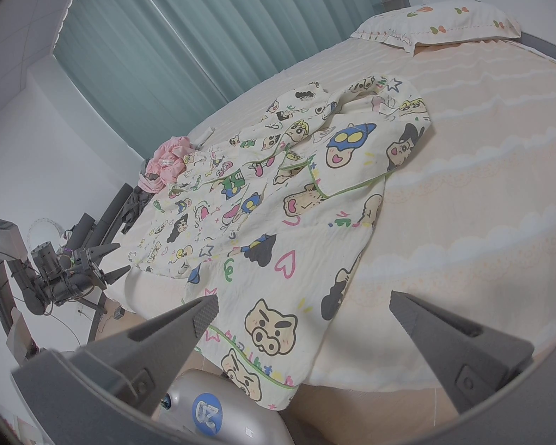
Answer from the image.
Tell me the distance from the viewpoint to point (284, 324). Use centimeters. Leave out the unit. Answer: 12.8
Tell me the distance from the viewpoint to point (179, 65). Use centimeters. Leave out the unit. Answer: 123.0
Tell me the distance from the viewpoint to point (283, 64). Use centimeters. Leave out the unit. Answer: 117.3
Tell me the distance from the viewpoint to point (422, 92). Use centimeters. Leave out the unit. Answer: 17.1
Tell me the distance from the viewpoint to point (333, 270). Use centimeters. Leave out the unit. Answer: 12.5
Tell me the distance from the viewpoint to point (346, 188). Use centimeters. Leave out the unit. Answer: 13.7
